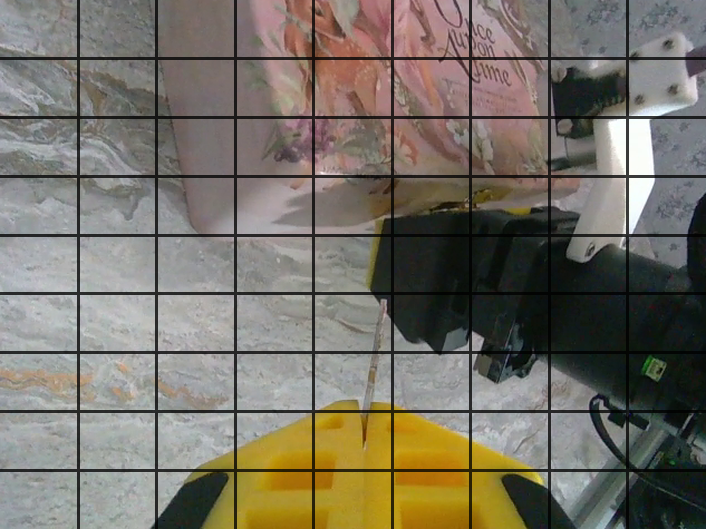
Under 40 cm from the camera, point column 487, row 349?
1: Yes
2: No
1
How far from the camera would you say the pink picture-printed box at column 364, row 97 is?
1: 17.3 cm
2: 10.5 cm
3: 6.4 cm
1
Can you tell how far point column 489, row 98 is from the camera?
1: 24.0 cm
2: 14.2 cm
1
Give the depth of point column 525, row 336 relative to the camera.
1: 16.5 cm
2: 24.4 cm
1
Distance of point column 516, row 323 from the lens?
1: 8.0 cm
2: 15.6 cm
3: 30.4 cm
2
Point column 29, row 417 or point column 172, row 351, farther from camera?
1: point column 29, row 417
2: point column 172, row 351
2
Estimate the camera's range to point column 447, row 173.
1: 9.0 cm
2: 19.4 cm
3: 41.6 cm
2
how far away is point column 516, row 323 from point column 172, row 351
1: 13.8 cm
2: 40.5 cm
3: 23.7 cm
1
